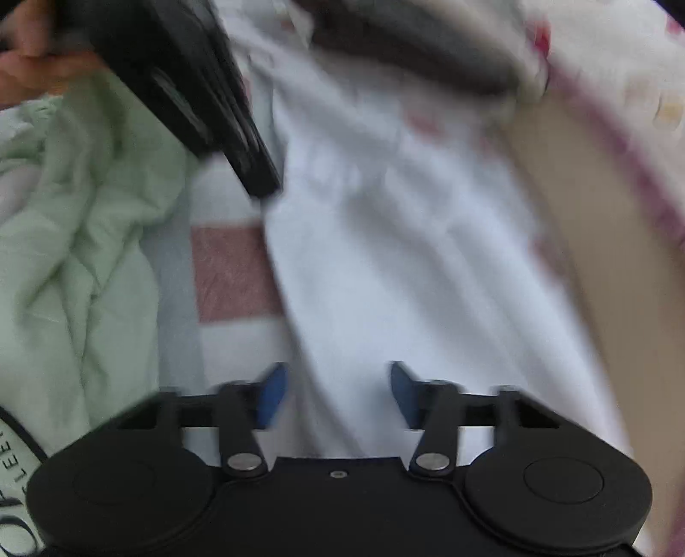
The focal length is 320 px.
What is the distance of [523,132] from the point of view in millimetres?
411

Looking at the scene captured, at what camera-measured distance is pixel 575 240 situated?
369 millimetres

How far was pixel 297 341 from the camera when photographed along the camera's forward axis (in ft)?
0.589

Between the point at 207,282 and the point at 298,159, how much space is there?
0.413 feet

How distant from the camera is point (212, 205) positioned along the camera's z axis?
19.4 centimetres

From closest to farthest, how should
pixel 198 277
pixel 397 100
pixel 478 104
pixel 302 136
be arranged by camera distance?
pixel 198 277, pixel 302 136, pixel 397 100, pixel 478 104

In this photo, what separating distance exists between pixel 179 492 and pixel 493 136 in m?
0.590

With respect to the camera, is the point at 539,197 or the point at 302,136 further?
the point at 539,197

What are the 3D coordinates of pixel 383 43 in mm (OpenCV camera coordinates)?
(53, -317, 297)

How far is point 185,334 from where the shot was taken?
16.0cm

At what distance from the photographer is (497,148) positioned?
17.06 inches

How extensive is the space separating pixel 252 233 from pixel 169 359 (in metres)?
0.096

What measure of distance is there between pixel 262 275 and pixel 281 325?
0.034m

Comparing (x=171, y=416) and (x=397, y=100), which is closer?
(x=171, y=416)

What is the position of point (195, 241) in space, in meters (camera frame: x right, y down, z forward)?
(-0.091, -0.036, 0.181)

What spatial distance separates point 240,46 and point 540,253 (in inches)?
18.12

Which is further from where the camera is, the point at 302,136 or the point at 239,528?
the point at 302,136

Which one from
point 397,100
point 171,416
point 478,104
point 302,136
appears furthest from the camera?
point 478,104

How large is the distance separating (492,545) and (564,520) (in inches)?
0.57

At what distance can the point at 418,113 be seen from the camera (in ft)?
1.184

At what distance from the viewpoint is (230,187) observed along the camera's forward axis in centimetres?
20.5

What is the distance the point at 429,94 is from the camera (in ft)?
1.306

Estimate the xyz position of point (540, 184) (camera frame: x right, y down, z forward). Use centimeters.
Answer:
(31.8, -18.1, 40.7)
